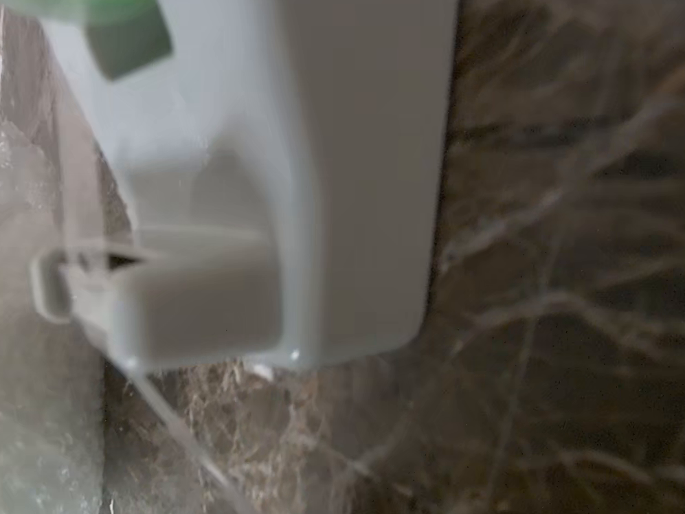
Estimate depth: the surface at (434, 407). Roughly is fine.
That's 7 centimetres.
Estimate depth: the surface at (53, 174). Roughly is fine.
That's 17 centimetres.
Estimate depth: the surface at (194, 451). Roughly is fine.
That's 13 centimetres.
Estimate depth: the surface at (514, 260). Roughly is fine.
That's 6 centimetres.
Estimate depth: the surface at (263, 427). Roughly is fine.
That's 10 centimetres.
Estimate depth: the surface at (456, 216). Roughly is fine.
That's 7 centimetres.
